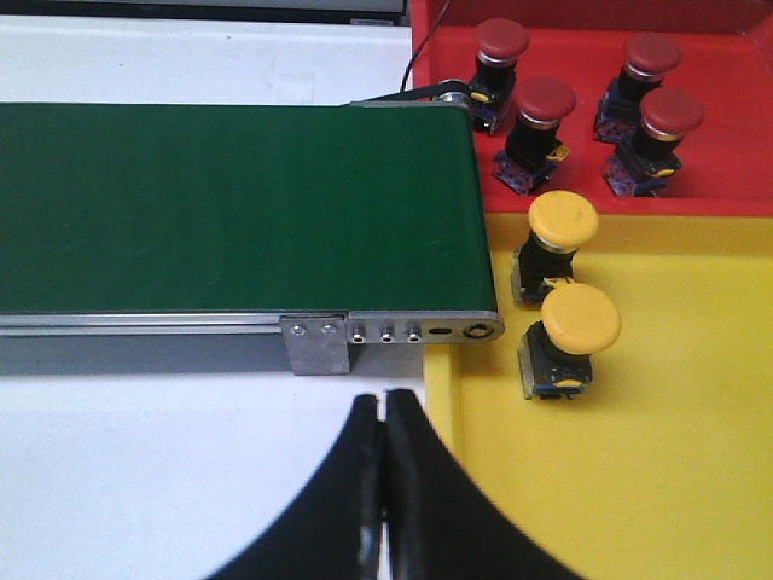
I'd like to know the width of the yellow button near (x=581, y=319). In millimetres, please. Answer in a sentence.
The yellow button near (x=581, y=319) has a width of 36 mm.
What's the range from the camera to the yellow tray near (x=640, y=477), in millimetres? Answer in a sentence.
In camera coordinates, the yellow tray near (x=640, y=477) has a depth of 322 mm.
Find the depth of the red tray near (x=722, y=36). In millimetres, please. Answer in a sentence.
The z-distance from the camera to the red tray near (x=722, y=36) is 535 mm.
